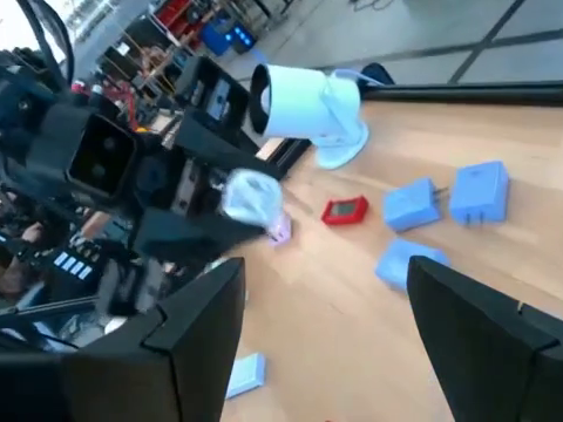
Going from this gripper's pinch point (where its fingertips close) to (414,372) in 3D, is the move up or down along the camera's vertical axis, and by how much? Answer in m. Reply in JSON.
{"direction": "down", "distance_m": 0.121}

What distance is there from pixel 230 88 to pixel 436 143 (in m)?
0.311

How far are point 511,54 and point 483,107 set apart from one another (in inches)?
69.96

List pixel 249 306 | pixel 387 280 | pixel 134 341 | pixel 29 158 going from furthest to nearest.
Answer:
pixel 249 306 > pixel 387 280 > pixel 29 158 > pixel 134 341

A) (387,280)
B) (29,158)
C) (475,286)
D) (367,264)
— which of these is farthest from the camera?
(367,264)

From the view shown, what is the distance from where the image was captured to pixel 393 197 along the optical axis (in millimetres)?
440

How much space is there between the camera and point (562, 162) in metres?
0.347

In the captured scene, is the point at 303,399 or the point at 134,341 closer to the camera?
the point at 134,341

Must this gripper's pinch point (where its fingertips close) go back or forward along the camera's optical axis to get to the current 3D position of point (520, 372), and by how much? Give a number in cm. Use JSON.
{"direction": "back", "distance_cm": 4.8}

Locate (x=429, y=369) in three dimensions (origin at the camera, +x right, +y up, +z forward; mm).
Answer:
(125, -134, 316)

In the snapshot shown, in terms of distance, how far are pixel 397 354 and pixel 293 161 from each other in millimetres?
462

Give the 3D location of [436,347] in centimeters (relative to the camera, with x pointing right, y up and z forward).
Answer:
(3.7, -3.2, 8.9)

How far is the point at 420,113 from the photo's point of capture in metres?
0.553

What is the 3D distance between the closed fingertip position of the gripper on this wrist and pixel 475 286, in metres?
0.039

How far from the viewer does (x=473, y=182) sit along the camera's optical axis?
372 millimetres

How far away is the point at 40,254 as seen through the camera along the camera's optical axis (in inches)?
75.77

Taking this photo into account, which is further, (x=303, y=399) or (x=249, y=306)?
(x=249, y=306)

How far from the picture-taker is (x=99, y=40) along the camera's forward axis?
4.515 metres

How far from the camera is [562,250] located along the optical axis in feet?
0.985

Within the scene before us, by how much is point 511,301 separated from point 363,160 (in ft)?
1.717

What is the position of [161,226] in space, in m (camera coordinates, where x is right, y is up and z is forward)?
(-0.072, -0.009, 0.231)

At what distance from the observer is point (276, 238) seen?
0.594m

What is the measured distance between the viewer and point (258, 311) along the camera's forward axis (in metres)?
0.528

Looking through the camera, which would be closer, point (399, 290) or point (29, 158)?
point (29, 158)

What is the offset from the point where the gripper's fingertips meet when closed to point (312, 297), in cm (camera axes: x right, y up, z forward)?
(2.4, -8.8, 36.1)

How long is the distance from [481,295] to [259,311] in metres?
0.470

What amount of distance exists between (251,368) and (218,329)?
1.299 feet
